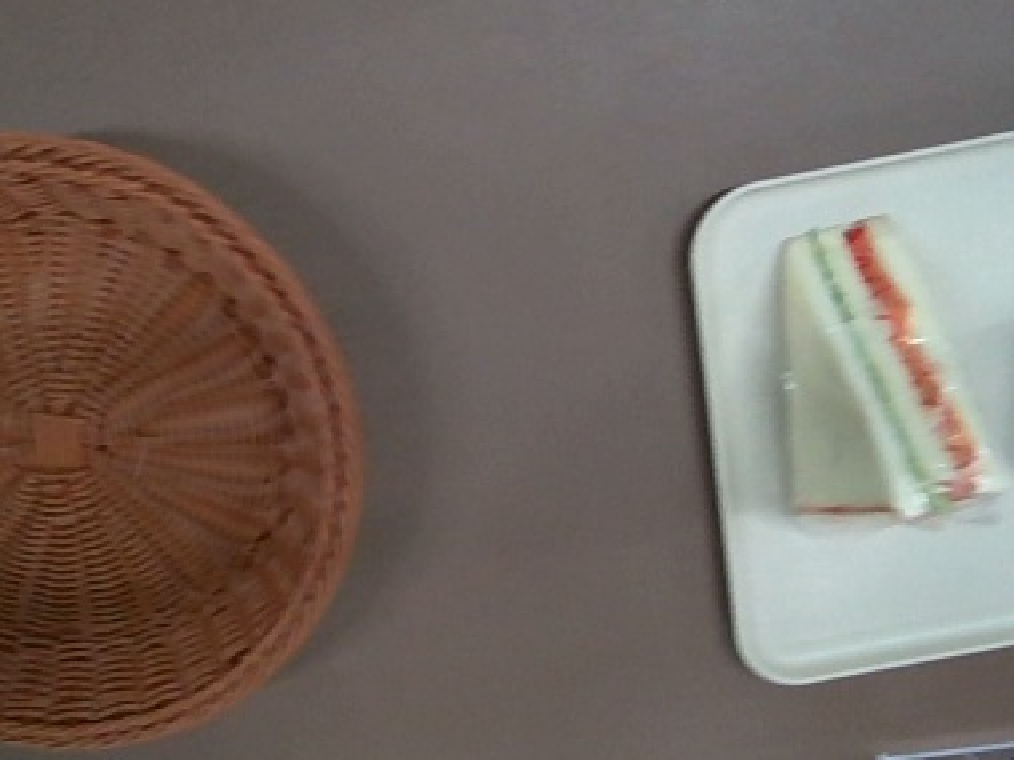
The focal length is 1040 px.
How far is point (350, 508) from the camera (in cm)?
47.7
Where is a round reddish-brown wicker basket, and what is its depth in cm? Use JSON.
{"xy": [46, 452], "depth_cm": 51.6}
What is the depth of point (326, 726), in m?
0.567
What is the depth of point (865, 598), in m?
0.545
